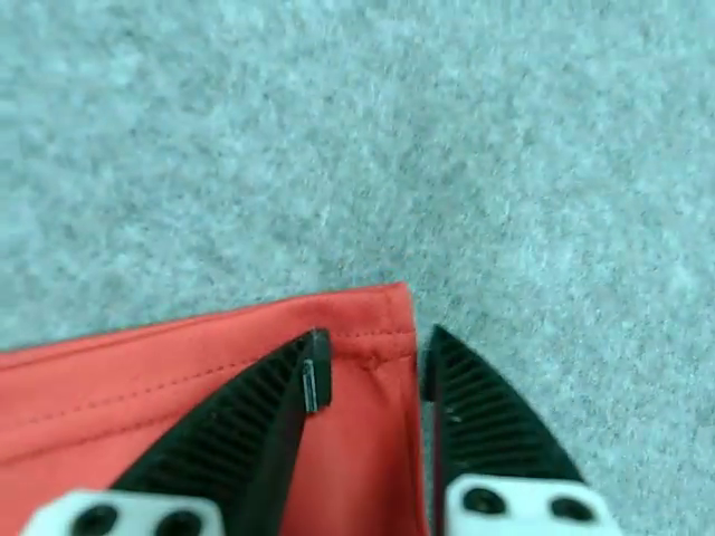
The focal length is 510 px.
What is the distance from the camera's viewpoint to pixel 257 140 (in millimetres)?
120

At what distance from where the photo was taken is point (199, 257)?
0.374 feet

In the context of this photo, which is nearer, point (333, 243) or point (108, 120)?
point (108, 120)

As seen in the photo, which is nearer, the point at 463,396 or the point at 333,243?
the point at 463,396

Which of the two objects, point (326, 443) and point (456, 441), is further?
point (326, 443)

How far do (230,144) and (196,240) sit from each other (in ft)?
0.077

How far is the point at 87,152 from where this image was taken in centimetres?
10.5

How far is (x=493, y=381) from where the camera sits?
0.109 meters

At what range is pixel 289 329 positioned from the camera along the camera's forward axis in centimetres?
11.9

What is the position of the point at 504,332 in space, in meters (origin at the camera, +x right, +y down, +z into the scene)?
(0.047, 0.021, 0.150)

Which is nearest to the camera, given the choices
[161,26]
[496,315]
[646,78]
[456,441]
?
[456,441]

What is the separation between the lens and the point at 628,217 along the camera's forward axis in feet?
0.565

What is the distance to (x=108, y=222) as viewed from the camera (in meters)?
0.106

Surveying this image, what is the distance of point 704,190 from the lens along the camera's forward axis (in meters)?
0.188

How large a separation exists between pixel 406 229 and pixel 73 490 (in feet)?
0.311

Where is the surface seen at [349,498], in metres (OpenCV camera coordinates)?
(0.001, 0.057, 0.122)

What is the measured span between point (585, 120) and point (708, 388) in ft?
0.369

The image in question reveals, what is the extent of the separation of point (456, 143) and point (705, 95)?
0.381 feet

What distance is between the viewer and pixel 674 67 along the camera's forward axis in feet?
0.596

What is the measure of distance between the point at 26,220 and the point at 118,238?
0.056 feet

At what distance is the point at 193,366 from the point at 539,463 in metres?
0.070

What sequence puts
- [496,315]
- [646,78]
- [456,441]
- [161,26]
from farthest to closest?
1. [646,78]
2. [496,315]
3. [161,26]
4. [456,441]

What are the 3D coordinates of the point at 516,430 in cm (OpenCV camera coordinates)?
(3.2, 3.1, 9.4)
